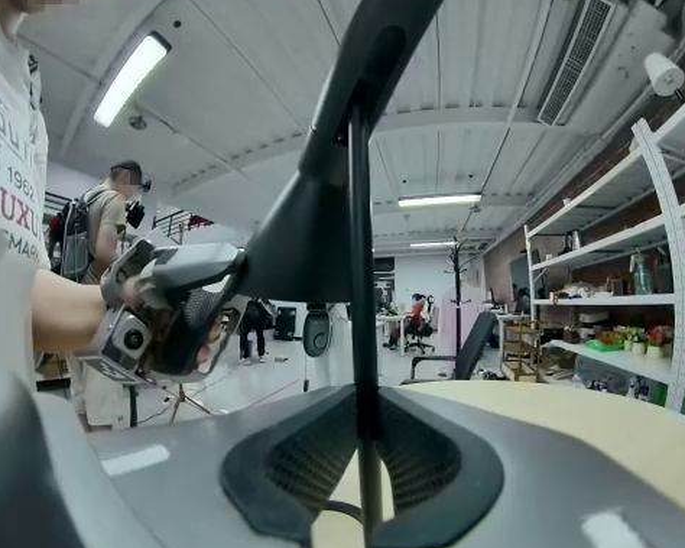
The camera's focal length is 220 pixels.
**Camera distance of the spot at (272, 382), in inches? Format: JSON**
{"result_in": 107.6}

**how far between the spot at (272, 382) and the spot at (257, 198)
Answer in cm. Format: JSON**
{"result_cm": 307.4}

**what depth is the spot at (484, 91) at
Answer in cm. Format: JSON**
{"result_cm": 137.9}

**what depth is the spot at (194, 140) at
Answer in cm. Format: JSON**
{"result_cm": 215.9}

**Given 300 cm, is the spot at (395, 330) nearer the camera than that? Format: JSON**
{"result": false}

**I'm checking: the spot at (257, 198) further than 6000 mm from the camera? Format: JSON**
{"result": false}

